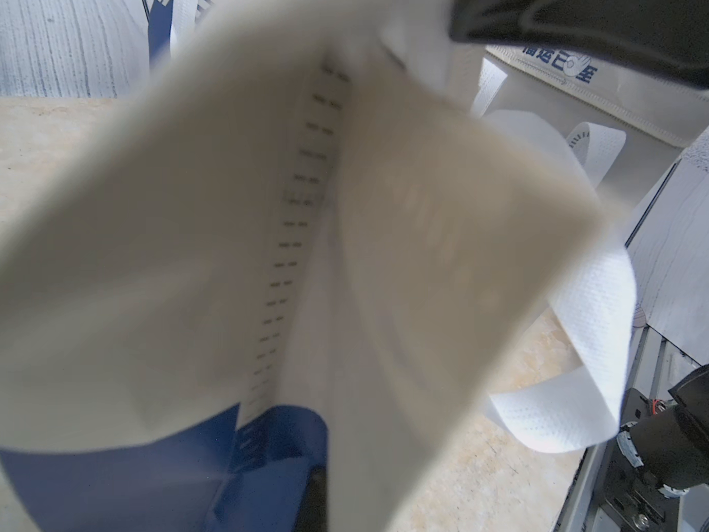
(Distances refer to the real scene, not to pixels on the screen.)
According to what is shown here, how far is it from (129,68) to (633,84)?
1.842 feet

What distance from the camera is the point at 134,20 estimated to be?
1.463 ft

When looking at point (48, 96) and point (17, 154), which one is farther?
point (48, 96)

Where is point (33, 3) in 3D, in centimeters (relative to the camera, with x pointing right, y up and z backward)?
(-36.0, 27.4, -36.7)

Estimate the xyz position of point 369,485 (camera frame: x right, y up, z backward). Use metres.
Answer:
(0.003, -0.042, -0.069)

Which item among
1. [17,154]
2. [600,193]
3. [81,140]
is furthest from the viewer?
[81,140]

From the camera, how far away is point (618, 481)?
349 millimetres

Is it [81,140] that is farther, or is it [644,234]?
[644,234]

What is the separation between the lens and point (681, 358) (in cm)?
58.3

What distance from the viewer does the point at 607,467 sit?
354 mm

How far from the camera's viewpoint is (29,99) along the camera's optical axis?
0.376 metres

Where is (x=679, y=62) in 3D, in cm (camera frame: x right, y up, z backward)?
(7.0, 4.2, -8.5)

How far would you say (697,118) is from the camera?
0.240 m

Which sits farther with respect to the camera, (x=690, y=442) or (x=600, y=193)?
(x=690, y=442)

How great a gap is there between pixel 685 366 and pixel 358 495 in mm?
713

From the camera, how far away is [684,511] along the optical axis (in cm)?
36.5

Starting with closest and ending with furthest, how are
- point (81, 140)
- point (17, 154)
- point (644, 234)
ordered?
point (17, 154)
point (81, 140)
point (644, 234)

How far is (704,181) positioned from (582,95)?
45.6cm

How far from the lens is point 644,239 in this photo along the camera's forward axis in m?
0.605

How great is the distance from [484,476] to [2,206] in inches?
18.55

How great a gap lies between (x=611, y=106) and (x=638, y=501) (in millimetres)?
333

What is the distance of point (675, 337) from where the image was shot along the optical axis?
60.2 centimetres

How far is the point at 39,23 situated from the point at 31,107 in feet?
0.304
